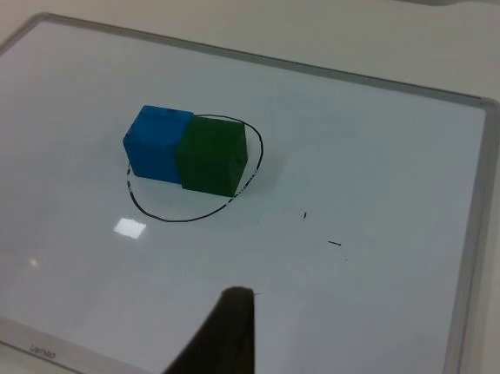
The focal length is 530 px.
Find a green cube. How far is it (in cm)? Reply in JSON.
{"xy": [211, 153], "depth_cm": 44.4}
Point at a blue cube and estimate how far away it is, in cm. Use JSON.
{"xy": [151, 140], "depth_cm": 45.5}
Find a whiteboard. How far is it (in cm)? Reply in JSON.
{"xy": [377, 167], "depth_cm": 49.5}
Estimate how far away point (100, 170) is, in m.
0.501
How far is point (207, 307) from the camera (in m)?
0.400
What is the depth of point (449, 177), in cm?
48.4
